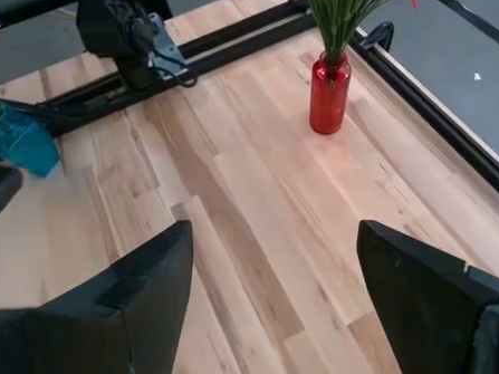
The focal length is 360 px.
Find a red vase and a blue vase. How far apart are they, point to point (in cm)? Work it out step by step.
Red vase: pixel (329, 74), depth ≈ 47.4 cm
Blue vase: pixel (15, 137), depth ≈ 51.3 cm
Offset in the image plane ≈ 44.7 cm
Depth offset = 51.3 - 47.4 = 3.9 cm
Total distance = √(offset in the image plane² + depth offset²) = √(44.7² + 3.9²) = 44.9 cm
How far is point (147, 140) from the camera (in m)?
0.59
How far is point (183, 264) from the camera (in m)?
0.09
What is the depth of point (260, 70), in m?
0.65
